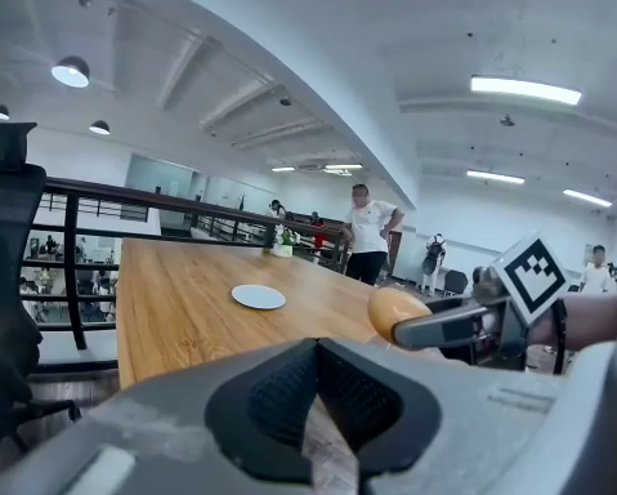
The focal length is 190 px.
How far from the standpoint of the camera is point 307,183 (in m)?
6.278

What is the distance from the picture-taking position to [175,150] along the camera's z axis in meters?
4.779

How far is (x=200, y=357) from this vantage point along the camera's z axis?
0.271m

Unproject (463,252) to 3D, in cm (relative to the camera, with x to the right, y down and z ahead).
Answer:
(383.8, 15.2, 409.4)

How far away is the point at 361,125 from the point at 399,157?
5.282ft

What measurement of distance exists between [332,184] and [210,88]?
4197 millimetres

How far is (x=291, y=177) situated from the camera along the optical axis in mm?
6598

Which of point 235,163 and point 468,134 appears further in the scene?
point 235,163

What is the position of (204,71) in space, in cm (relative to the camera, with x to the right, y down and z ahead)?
(-210.7, -350.0, 275.7)

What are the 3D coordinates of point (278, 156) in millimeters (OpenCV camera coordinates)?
(-1022, -3118, 6219)

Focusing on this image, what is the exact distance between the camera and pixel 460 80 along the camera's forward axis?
68.01 inches

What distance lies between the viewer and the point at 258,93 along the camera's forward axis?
324.4 centimetres

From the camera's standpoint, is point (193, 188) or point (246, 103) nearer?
point (246, 103)

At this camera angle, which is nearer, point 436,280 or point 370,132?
point 370,132

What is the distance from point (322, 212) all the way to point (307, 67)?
4.734 m

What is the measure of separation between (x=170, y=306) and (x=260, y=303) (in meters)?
0.225

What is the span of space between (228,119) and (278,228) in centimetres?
514.2

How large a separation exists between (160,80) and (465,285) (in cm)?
773.1

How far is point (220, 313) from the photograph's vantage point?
42.0 cm

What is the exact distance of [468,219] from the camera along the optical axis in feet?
13.201

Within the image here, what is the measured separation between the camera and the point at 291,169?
6.237 m

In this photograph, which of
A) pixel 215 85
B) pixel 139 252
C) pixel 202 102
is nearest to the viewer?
pixel 139 252

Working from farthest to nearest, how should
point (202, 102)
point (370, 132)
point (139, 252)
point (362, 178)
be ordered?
point (362, 178), point (202, 102), point (370, 132), point (139, 252)
